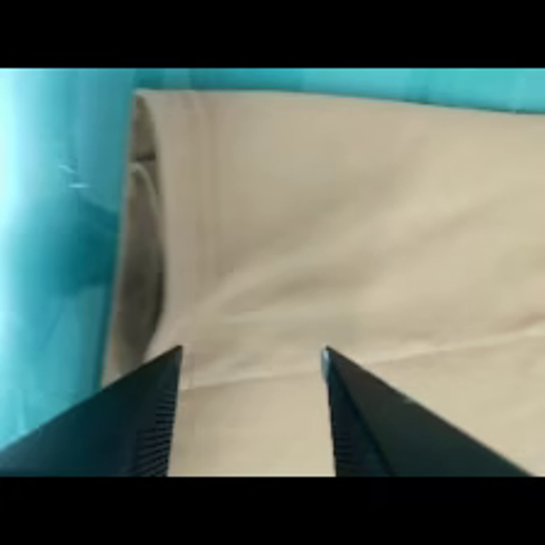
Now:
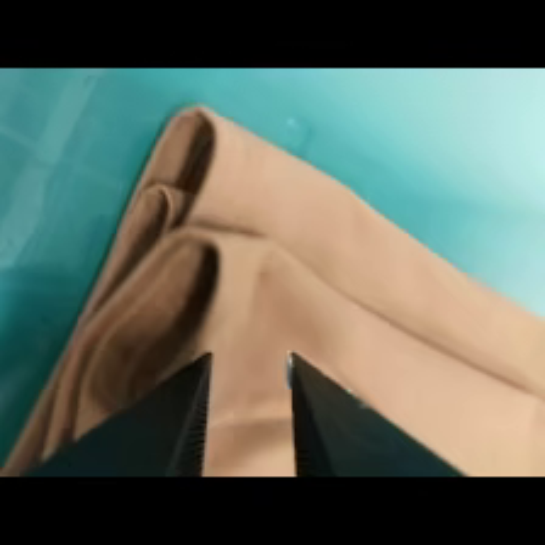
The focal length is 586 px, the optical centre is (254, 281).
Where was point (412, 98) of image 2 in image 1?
out of view
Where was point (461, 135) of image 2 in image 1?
out of view
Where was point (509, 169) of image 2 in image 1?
out of view
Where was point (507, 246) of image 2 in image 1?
out of view
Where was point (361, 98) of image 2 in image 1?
out of view
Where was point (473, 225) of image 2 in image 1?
out of view
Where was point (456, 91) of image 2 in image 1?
out of view
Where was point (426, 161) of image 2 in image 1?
out of view
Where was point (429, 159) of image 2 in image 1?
out of view
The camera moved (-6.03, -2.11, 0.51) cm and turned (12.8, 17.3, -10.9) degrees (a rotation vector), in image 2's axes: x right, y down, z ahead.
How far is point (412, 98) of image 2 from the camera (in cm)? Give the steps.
In image 1: out of view, so can't triangulate
Estimated depth ~ 27.2 cm
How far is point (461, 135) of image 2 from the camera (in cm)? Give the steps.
In image 1: out of view, so can't triangulate
Estimated depth ~ 29.4 cm
